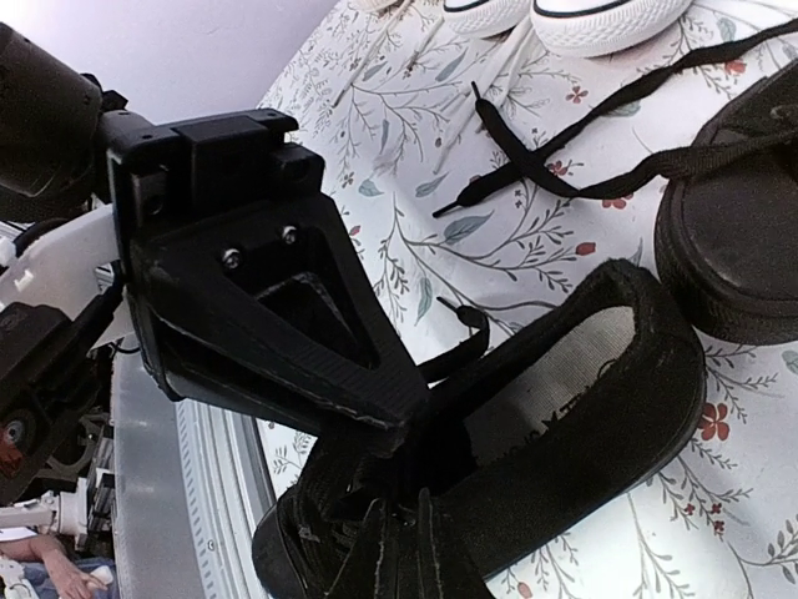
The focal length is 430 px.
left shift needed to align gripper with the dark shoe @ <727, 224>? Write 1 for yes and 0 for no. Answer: 0
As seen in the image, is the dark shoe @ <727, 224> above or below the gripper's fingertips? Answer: The dark shoe @ <727, 224> appears above the gripper's fingertips in the image.
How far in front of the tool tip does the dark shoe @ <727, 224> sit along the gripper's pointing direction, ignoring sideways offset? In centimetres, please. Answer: In the gripper's forward direction, the gap from the tips to the dark shoe @ <727, 224> measures 3.2 cm.
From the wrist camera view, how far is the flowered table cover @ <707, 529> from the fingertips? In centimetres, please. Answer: Measured at the fingertips, my distance to the flowered table cover @ <707, 529> is 10.9 cm.
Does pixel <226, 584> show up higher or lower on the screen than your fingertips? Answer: Pixel <226, 584> is lower in the 2D image.
